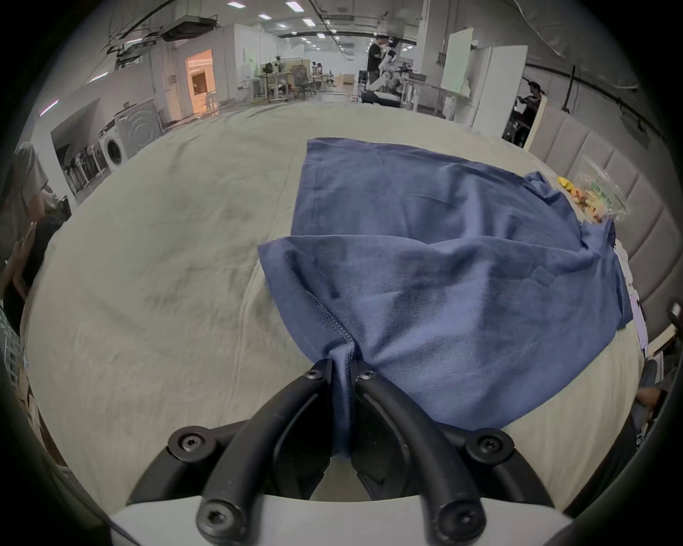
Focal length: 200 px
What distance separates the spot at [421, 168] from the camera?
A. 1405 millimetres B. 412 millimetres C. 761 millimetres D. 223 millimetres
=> D.
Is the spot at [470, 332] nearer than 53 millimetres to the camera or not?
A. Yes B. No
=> B.
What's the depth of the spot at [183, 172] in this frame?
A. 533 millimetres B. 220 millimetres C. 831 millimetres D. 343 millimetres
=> B.
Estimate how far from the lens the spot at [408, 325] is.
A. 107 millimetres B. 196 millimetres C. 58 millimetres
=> A.
